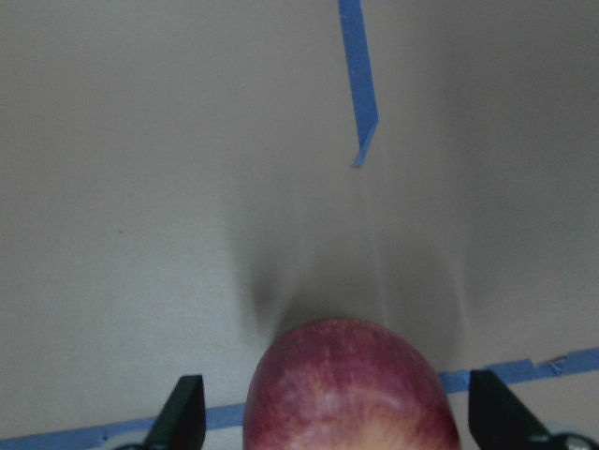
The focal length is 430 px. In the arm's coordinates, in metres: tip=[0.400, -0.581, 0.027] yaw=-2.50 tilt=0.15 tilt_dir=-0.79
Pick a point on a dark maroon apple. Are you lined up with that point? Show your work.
Dark maroon apple: at (340, 383)
Going straight down, the gripper lands at: (333, 383)
Error right in the picture ≈ 0.002 m
Error up in the picture ≈ 0.009 m
Picture right, in the arm's axes = (cos(yaw), sin(yaw)) = (cos(-2.50), sin(-2.50)) = (-0.801, -0.598)
Picture up, in the arm's axes = (-sin(yaw), cos(yaw)) = (0.598, -0.801)
Move = error right * picture right + error up * picture up = 0.002 * (-0.801, -0.598) + 0.009 * (0.598, -0.801) = (0.004, -0.008) m
Goal = tip + move = (0.400, -0.581) + (0.004, -0.008) = (0.404, -0.589) m
Distance to move = sqrt(0.004^2 + (-0.008)^2) = 0.009 m
Lined up (within 0.02 m)? 0.009 < 0.02, so yes
